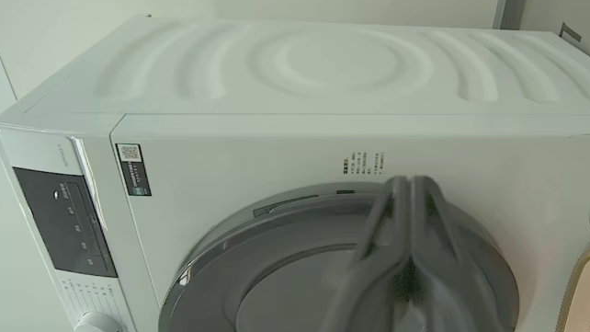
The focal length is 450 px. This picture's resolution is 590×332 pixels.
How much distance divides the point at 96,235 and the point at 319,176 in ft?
0.91

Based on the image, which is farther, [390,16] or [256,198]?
[390,16]

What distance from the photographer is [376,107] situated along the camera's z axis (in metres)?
0.53

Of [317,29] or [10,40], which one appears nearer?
[317,29]

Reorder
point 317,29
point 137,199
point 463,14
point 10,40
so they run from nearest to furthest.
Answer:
point 137,199 < point 317,29 < point 463,14 < point 10,40

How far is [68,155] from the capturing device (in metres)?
0.53

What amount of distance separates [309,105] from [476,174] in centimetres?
20.6

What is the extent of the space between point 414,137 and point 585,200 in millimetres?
232

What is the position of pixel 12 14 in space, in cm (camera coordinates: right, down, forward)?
(-64.8, -35.3, 120.8)

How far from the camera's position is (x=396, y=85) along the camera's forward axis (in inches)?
23.05

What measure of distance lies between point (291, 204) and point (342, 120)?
107 mm

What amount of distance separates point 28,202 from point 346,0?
71.4 centimetres

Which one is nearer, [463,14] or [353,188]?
[353,188]

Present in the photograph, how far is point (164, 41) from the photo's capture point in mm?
731

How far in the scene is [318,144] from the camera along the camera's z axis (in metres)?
0.48

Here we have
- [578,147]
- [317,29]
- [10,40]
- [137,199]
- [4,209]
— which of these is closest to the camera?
[578,147]

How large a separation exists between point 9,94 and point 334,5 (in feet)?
3.08

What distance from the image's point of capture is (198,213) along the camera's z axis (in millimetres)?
545

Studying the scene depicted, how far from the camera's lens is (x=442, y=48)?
0.73 m

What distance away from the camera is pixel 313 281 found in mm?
592

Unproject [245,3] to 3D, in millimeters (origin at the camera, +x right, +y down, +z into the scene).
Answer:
(-103, -360, 1054)

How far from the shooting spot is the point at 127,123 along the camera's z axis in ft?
1.71

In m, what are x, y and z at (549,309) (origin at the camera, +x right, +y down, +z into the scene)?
(0.356, 0.204, 0.569)
